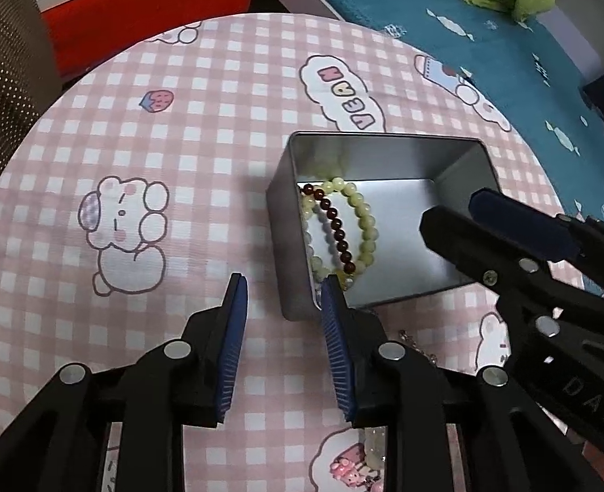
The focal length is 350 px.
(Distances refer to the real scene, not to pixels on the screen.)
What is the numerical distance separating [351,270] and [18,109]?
0.566m

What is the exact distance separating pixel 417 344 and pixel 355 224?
9.9 cm

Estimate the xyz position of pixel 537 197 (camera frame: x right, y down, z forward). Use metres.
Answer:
(0.256, -0.042, 0.313)

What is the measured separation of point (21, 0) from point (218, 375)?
871 millimetres

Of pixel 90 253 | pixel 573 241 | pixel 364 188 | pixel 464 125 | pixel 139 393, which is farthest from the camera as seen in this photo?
pixel 464 125

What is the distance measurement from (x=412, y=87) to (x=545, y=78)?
43.03 inches

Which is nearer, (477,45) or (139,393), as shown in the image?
(139,393)

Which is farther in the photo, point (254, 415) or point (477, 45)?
point (477, 45)

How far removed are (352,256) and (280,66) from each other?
0.561ft

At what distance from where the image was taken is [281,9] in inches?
37.87

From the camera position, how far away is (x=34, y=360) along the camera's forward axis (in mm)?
166

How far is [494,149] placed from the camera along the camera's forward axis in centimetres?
31.3

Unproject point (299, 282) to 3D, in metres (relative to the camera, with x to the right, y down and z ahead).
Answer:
(-0.001, 0.019, 0.177)

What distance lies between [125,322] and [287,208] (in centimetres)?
12.1

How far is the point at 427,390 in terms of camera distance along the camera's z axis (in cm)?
7.1

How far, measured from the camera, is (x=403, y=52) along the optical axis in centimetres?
31.6

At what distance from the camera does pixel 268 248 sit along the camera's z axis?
0.227 metres

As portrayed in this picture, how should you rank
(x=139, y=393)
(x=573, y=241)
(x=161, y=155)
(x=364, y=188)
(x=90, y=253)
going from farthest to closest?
(x=364, y=188) > (x=161, y=155) > (x=90, y=253) > (x=573, y=241) > (x=139, y=393)

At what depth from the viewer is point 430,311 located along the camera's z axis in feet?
0.806

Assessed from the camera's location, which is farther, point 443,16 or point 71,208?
point 443,16

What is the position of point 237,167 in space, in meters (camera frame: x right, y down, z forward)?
(-0.045, -0.054, 0.236)

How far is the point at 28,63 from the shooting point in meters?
0.464

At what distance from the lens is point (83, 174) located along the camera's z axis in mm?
204
